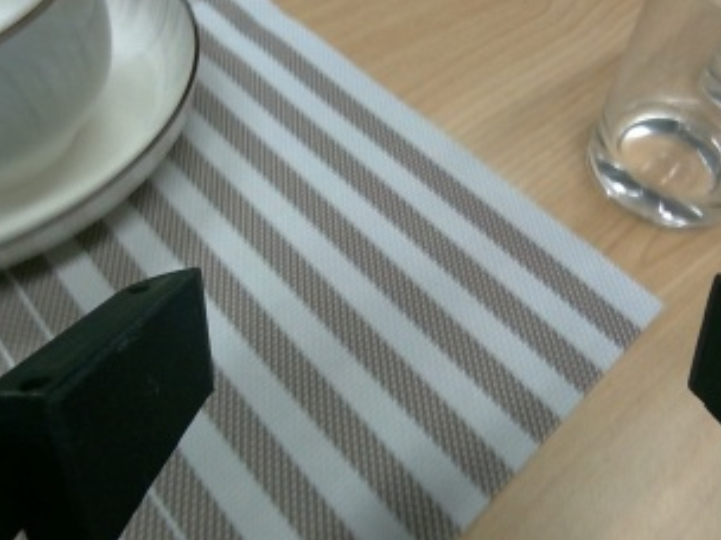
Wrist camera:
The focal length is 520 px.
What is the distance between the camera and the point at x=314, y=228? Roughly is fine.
Approximately 0.19 meters.
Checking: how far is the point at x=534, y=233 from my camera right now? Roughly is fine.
Approximately 0.19 meters.
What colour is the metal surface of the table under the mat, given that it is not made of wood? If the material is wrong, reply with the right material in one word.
Wood
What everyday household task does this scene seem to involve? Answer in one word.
Tableware-setting
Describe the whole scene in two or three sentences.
A striped placemat in white and brownish grey lies on a light wooden table, with a pale, dark-rimmed cup and dishes at the upper left. A clear drinking glass stands on the bare wood at the upper right. Dark gripper fingers come into view at the left and right edges.
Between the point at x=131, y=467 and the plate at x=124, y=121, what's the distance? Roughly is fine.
Approximately 0.18 meters.
